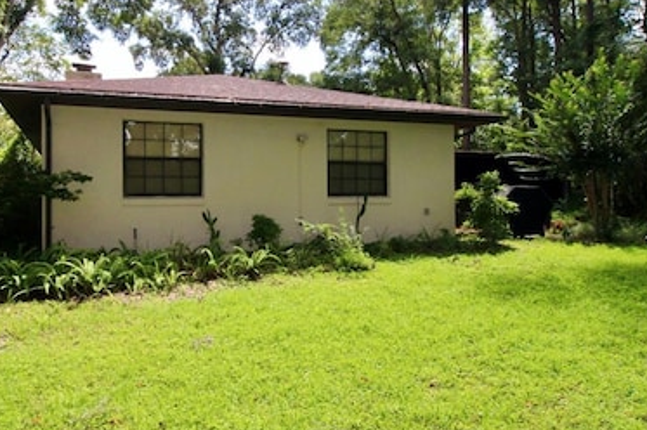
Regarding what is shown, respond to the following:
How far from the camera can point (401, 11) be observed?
23.5 meters

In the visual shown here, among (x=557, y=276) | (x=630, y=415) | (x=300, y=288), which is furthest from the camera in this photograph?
(x=557, y=276)

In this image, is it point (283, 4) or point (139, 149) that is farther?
point (283, 4)

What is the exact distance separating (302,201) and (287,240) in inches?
30.2

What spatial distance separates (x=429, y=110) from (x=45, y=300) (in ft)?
24.5

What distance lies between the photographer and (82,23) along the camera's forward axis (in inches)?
844

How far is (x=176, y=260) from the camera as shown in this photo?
6.52 metres

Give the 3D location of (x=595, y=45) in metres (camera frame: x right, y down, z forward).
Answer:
(8.51, -5.46, 16.25)

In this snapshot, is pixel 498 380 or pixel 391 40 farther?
pixel 391 40

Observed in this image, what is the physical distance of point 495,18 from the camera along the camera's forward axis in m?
24.1

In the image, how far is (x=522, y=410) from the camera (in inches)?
126

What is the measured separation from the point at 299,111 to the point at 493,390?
5.75 metres

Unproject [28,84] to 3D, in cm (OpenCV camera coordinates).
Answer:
(-449, -199, 638)

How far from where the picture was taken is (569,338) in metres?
4.53

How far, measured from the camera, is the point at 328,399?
10.3 feet

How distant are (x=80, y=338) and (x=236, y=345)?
144cm

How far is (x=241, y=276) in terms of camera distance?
6.34 meters

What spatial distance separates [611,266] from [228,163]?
612cm

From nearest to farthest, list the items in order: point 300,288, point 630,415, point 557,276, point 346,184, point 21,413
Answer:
point 21,413 → point 630,415 → point 300,288 → point 557,276 → point 346,184

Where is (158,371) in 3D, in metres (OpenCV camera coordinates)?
(-1.26, 1.18, 3.37)

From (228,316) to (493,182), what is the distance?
653 centimetres

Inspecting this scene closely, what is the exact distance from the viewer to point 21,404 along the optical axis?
277 cm
